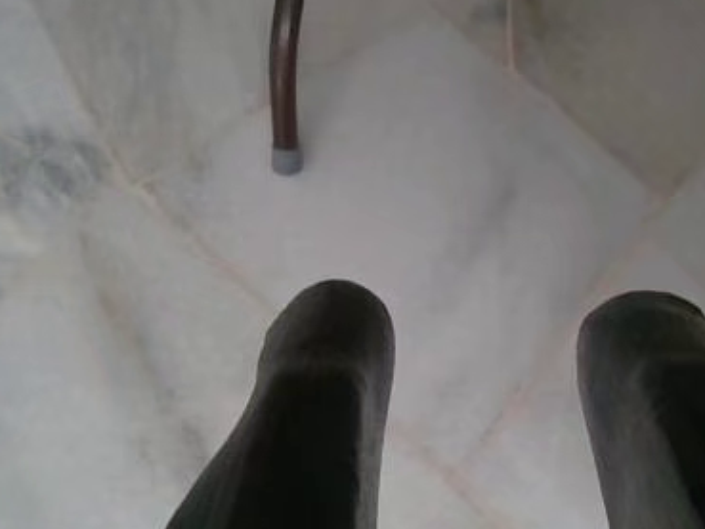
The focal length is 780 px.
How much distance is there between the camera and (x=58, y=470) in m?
0.742

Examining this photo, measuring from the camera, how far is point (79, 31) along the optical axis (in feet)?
2.515

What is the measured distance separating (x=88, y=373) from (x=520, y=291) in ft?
1.311

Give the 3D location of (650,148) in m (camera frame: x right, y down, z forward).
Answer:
(0.246, -0.097, 0.630)

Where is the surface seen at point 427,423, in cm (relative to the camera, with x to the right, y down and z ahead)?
(6.3, 13.5, 65.8)

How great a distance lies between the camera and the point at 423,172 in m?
0.673

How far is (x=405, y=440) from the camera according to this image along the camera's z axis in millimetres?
661

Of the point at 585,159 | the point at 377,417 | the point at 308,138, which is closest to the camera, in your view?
the point at 377,417

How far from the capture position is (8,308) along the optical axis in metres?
0.764

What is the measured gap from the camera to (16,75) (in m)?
0.780

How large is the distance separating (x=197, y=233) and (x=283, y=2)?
225 millimetres

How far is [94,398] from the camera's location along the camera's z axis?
29.01 inches

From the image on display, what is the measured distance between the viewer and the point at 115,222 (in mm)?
742

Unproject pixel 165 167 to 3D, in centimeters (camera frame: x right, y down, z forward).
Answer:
(-16.9, -8.8, 73.3)

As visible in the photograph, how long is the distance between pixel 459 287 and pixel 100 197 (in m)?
0.343

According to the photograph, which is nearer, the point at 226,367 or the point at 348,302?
the point at 348,302

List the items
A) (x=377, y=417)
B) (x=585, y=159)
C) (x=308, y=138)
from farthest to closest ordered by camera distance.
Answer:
(x=308, y=138) → (x=585, y=159) → (x=377, y=417)

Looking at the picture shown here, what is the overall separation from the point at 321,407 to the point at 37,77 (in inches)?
30.74

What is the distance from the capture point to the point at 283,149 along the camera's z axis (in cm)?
67.4

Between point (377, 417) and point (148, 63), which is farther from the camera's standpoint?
point (148, 63)

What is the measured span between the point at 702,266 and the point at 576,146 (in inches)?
5.65

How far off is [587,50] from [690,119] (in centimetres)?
10.4

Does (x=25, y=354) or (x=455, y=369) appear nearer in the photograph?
(x=455, y=369)
